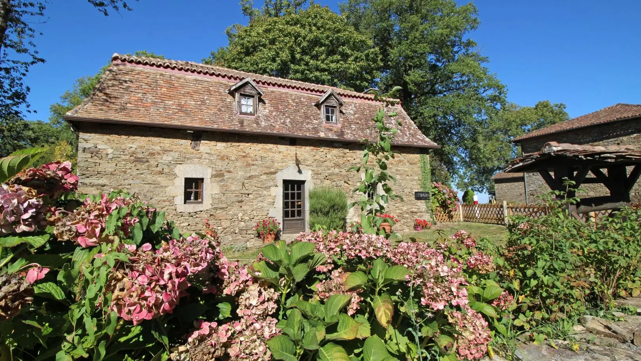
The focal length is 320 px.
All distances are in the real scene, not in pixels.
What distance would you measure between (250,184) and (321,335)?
32.5 feet

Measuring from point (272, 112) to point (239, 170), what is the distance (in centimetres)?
259

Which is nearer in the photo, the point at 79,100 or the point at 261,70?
the point at 261,70

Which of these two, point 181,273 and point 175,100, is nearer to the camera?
point 181,273

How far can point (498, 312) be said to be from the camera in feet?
8.95

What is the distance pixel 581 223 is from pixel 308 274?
3281 millimetres

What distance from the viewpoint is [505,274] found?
3246mm

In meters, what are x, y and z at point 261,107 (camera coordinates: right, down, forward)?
(-2.18, -2.69, 11.97)

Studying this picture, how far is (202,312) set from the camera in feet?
5.26

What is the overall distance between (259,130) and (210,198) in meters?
2.79

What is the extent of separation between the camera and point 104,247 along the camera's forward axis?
4.43 feet

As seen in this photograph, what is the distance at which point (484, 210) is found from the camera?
1780cm

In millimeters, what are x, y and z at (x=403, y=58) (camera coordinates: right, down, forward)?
(5939, -8690, 23000)

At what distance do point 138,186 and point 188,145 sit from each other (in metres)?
1.93

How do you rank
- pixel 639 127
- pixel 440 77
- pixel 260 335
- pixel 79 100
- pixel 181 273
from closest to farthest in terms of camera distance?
1. pixel 181 273
2. pixel 260 335
3. pixel 639 127
4. pixel 440 77
5. pixel 79 100

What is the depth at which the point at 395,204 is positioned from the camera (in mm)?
13609

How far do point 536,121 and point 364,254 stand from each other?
47.0 m

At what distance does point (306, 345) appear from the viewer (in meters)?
1.55

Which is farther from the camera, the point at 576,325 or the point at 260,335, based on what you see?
the point at 576,325

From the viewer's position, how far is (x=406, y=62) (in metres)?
22.6

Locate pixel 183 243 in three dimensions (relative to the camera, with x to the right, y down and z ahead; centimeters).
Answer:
(-66, 30, 155)

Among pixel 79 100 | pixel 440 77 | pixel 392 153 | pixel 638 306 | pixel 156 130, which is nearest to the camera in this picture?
pixel 392 153

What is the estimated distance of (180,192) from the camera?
33.4 feet
